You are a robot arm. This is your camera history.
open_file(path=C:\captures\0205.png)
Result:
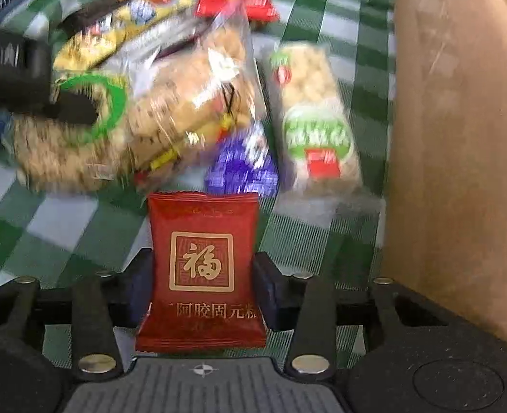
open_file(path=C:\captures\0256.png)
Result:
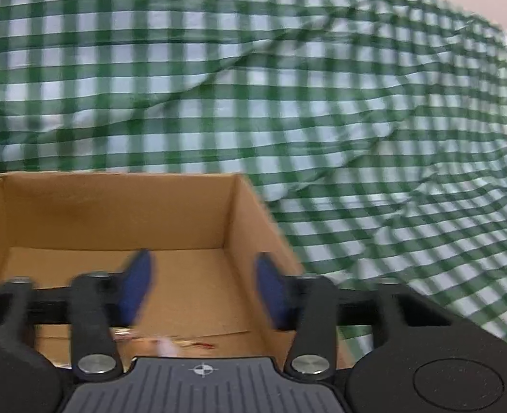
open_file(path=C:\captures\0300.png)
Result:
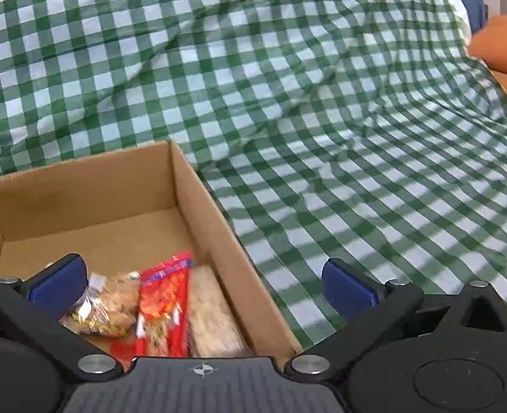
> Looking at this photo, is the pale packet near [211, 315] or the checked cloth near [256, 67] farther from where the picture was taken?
checked cloth
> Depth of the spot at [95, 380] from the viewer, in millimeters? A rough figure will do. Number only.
53
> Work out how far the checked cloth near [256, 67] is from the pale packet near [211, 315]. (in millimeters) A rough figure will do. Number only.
553
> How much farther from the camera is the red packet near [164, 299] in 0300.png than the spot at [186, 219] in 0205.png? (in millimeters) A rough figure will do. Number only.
196
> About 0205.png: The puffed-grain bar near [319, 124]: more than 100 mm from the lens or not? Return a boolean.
True
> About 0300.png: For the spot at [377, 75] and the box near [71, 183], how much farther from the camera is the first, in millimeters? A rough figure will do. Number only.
387
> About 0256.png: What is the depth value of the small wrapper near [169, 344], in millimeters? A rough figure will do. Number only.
313
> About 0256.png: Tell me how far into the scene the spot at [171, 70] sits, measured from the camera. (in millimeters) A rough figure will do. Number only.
565
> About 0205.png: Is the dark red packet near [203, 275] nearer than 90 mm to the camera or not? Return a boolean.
False
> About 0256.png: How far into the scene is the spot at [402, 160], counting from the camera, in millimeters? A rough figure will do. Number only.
731
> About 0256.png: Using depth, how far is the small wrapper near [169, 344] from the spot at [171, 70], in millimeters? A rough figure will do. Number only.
439
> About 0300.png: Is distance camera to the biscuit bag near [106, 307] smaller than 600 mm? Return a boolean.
True
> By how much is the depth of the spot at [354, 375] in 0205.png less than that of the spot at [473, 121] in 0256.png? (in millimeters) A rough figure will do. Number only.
782
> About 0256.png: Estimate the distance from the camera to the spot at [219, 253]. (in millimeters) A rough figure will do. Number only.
438
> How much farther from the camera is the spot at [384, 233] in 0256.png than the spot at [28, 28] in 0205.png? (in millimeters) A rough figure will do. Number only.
350
